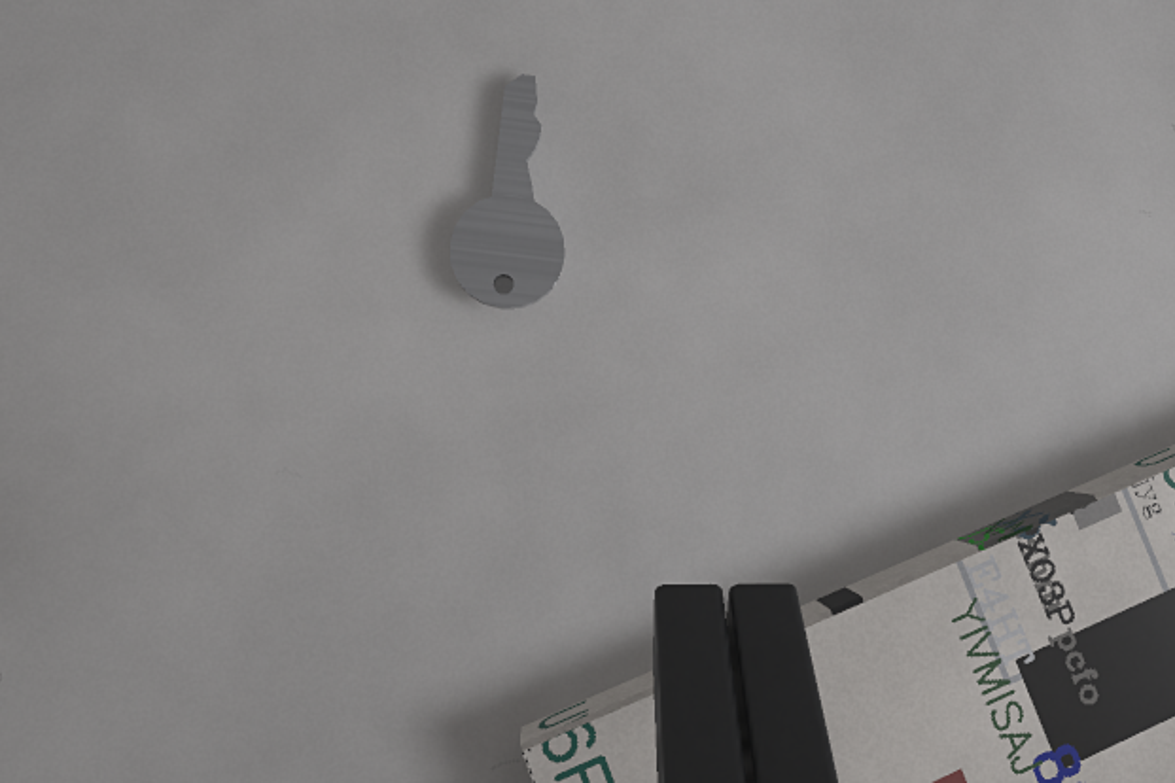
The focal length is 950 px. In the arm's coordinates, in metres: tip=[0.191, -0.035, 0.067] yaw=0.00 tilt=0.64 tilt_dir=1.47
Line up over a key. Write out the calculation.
Key: pixel (509, 216)
Spot straight below the gripper: (660, 549)
Gap right in the image ≈ -0.030 m
Gap up in the image ≈ 0.065 m
Image right, in the arm's axes = (cos(yaw), sin(yaw)) = (cos(0.00), sin(0.00)) = (1.000, 0.000)
Image up, in the arm's axes = (-sin(yaw), cos(yaw)) = (0.000, 1.000)
Move = gap right × image right + gap up × image up = -0.030 × (1.000, 0.000) + 0.065 × (0.000, 1.000) = (-0.030, 0.065) m
New position = tip + move = (0.191, -0.035) + (-0.030, 0.065) = (0.161, 0.030) m
Distance to move = √((-0.030)² + 0.065²) = 0.072 m
Lined up before the move (within 0.02 m)? 0.072 ≥ 0.02, so no
